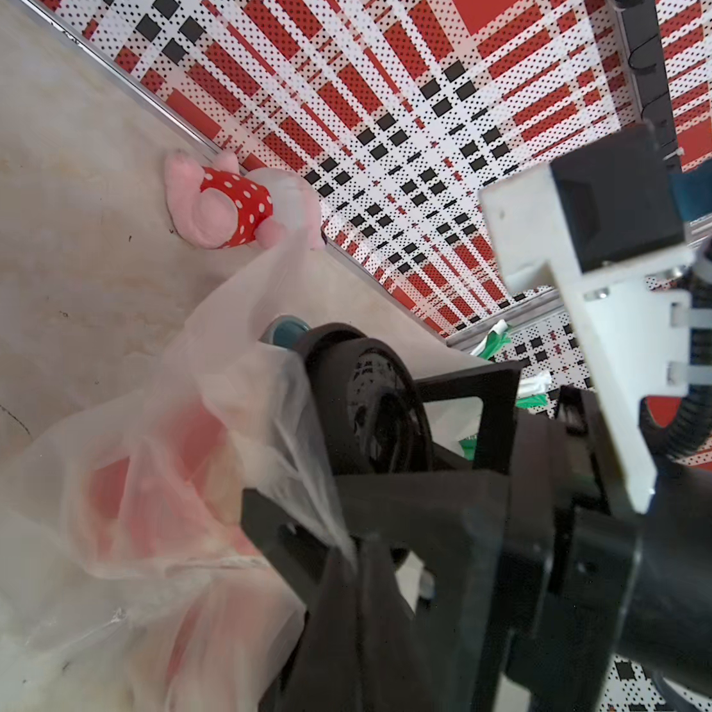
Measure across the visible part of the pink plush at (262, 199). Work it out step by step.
Actual size ~ 15.9 cm
Endpoints: (166, 199), (317, 200)
Apparent size = sqrt((317 - 166)**2 + (200 - 199)**2) = 151 px
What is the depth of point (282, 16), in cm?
46.6
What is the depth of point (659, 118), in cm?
53.1
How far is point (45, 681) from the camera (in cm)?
23.0
